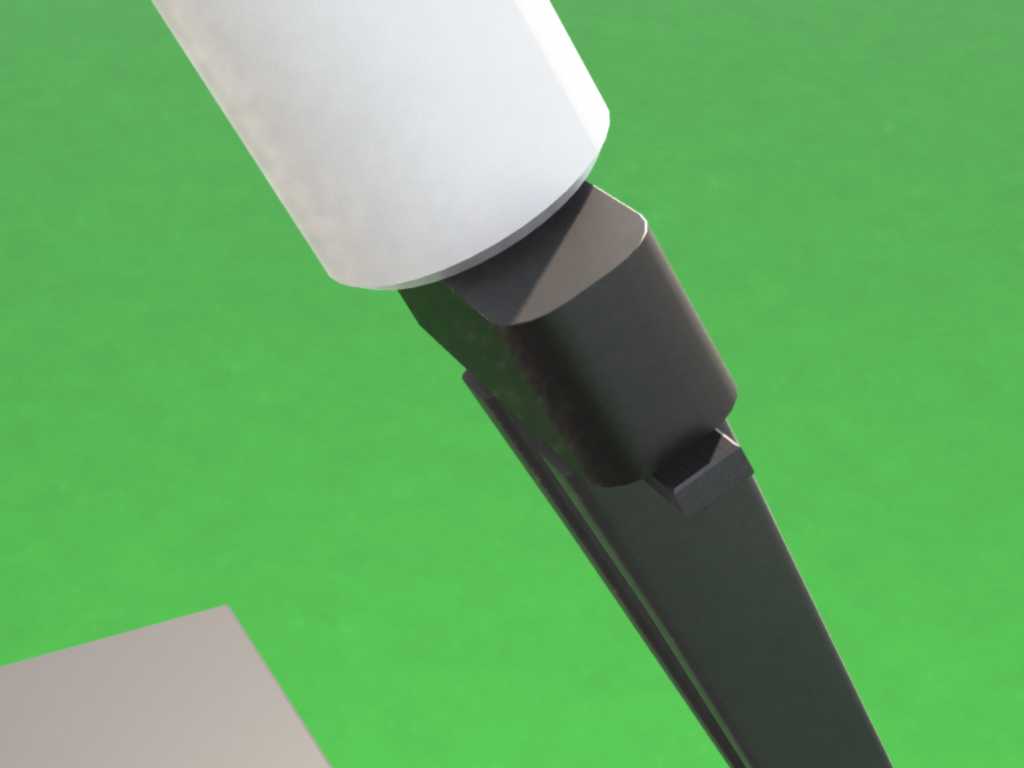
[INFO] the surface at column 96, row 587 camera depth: 226.1 cm
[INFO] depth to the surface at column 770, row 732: 37.9 cm
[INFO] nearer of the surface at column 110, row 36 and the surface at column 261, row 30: the surface at column 261, row 30
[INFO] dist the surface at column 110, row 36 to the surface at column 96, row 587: 152.1 cm
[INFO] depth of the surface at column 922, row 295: 284.1 cm
